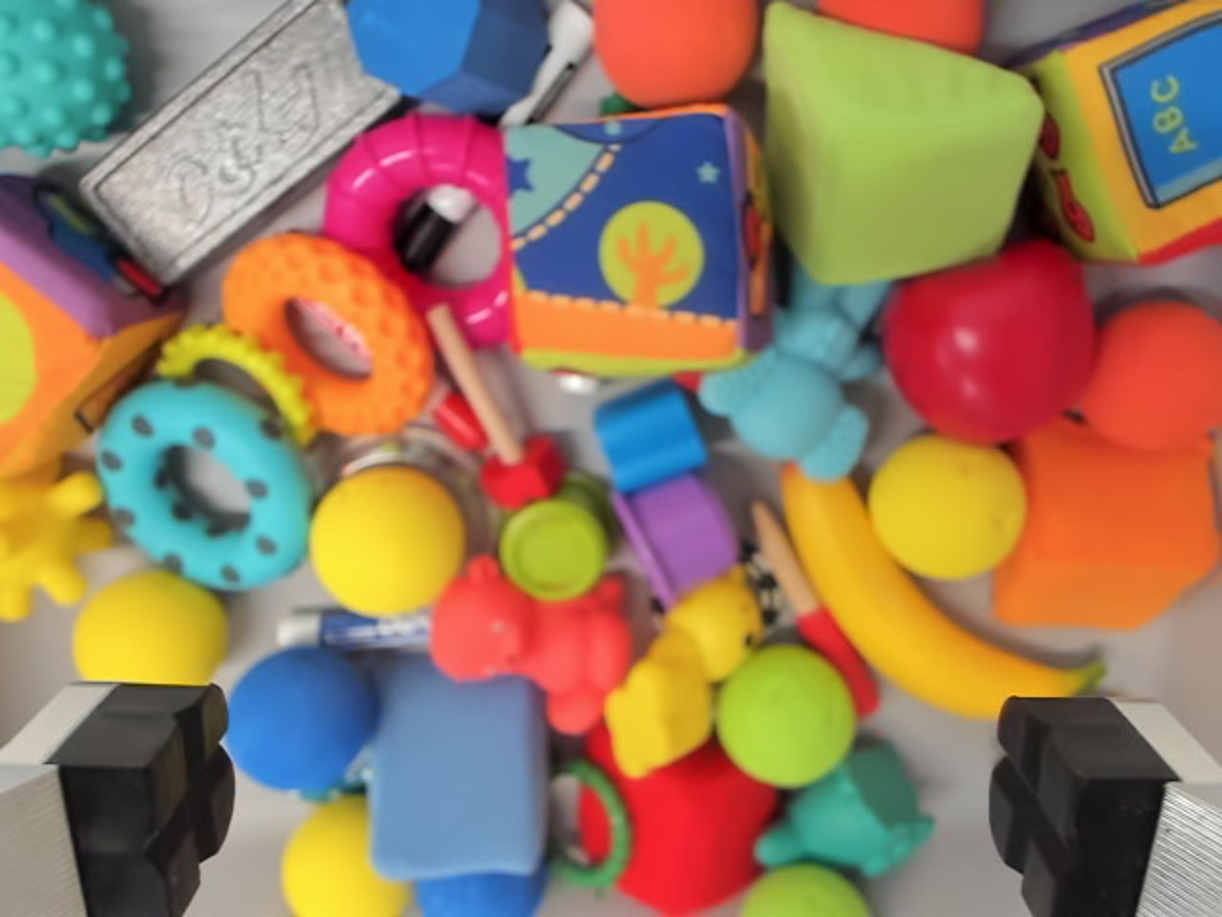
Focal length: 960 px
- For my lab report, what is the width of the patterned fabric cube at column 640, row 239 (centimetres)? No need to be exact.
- Somewhere near 9 cm.
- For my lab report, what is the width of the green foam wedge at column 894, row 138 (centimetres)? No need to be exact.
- Somewhere near 9 cm.
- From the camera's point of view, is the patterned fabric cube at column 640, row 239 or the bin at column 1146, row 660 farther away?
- Farther: the bin
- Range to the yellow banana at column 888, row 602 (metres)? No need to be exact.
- Looks like 0.42 m.
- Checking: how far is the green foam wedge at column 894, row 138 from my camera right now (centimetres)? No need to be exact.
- The camera is 31 cm from the green foam wedge at column 894, row 138.
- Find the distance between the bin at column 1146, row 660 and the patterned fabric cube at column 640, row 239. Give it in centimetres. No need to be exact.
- approx 33 cm
